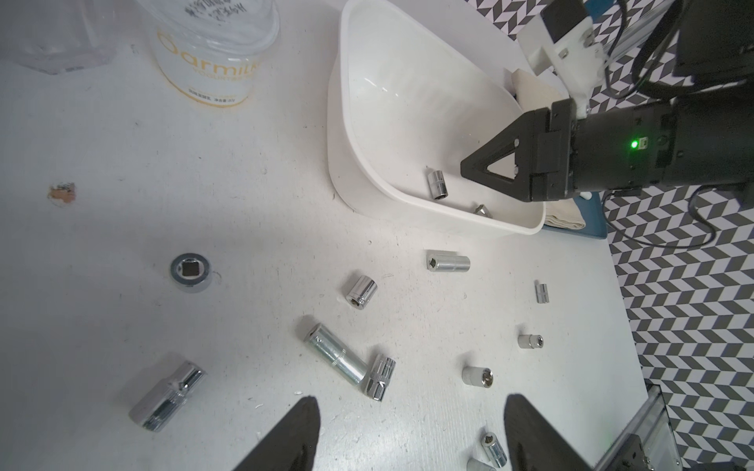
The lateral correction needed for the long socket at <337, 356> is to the left.
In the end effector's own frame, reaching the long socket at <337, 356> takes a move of 1.5 inches left, 2.3 inches down and 2.7 inches forward.
